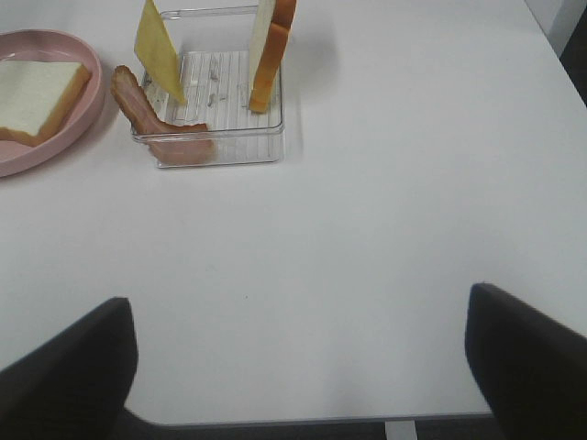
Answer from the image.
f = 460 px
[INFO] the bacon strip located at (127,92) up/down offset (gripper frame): 2.1 cm up
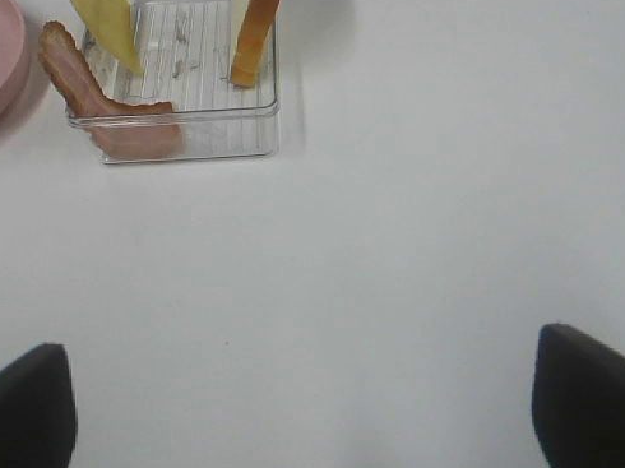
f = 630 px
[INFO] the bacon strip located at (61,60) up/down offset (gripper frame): 2.0 cm up
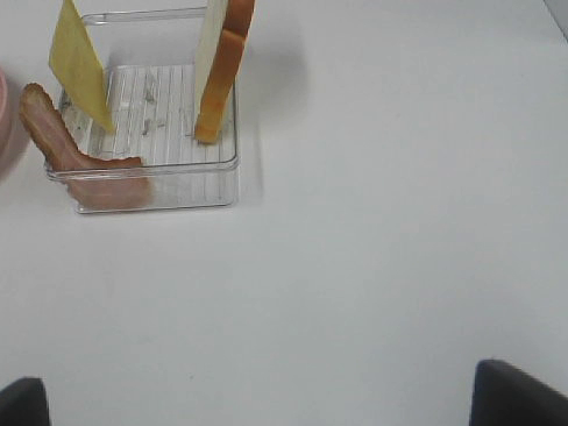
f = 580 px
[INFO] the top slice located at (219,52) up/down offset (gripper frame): 6.1 cm up
